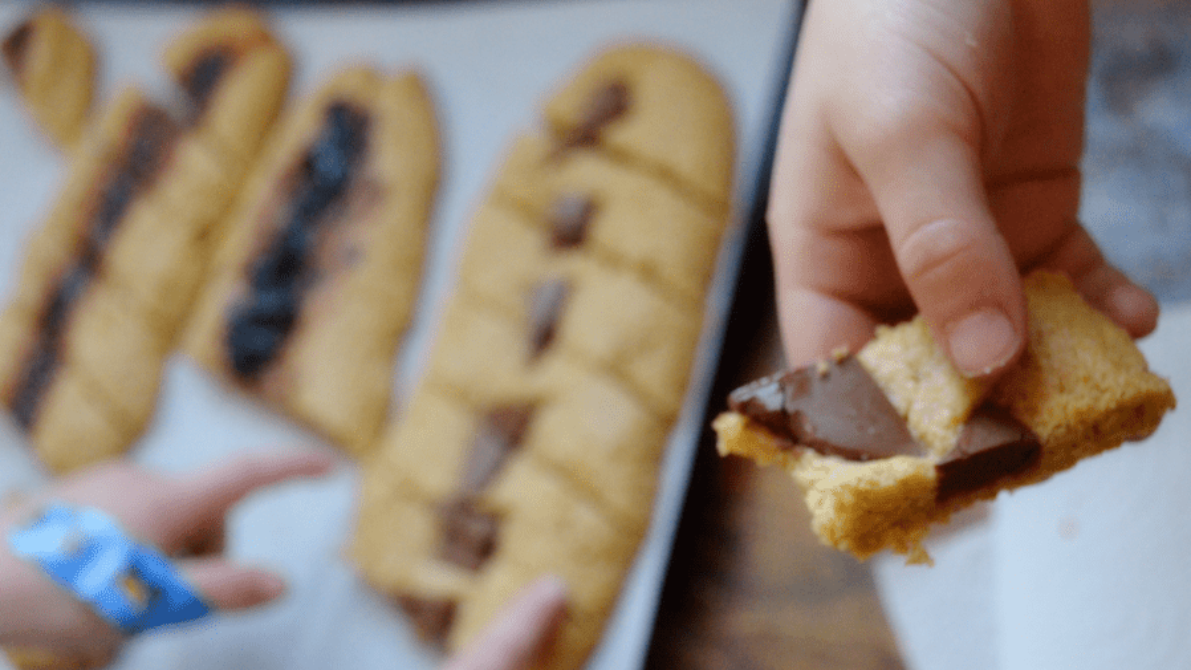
What depth does the camera see the cookie log with chocolate filling at <942, 422> at?
around 0.218 m

Depth to the golden brown cookie at <557, 366>, please.
around 0.352 m

How much distance separates the camera from the surface at <804, 587>?
around 0.326 m

What's the z-distance of the surface at <903, 174> from the camera?
around 0.214 m

How much distance separates the camera from the surface at <602, 345>?
around 0.348 m

Report the depth value at the surface at <808, 645>.
around 0.320 m

How far apart are the surface at <804, 587> and the surface at <903, 174> in real space, point to point?
around 0.148 m

